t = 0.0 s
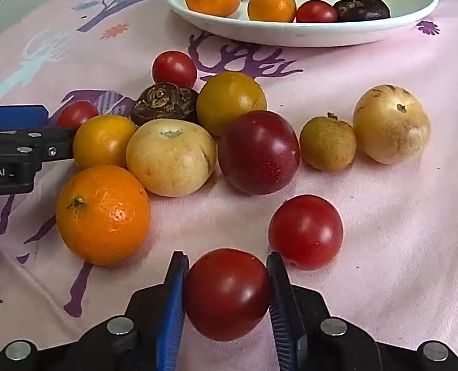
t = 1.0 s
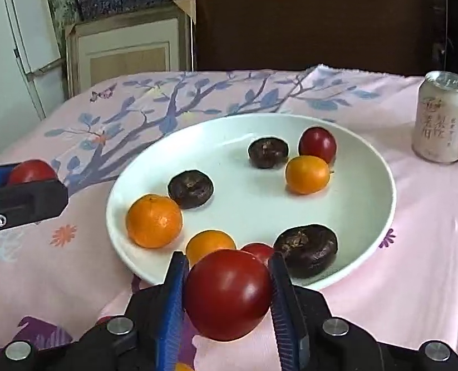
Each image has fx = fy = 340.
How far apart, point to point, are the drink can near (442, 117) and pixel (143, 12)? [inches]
Straight line: 46.1 in.
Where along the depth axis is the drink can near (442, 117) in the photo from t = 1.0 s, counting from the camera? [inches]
Looks like 11.8 in.
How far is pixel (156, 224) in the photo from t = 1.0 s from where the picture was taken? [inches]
I'd say 10.3 in.
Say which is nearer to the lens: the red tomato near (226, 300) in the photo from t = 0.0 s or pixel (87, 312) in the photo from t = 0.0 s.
Going with the red tomato near (226, 300) in the photo from t = 0.0 s.
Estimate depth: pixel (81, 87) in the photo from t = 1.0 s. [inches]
Its depth is about 54.2 in.
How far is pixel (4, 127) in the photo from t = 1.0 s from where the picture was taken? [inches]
Around 47.4 in.
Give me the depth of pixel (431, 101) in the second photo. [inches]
Pixel (431, 101) in the second photo sits about 11.8 in away.
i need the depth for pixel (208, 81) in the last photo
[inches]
Pixel (208, 81) in the last photo sits about 23.0 in away.
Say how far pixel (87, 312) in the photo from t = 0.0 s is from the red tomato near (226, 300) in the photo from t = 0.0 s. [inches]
That's roughly 3.0 in.
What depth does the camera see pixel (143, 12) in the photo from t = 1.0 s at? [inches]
It's 45.5 in away.
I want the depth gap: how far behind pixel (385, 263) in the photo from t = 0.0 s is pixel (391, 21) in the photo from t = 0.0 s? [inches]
About 2.2 in.
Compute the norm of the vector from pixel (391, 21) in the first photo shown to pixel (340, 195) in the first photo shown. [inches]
I get 5.1 in.
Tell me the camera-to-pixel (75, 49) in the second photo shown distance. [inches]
52.2 in, roughly.
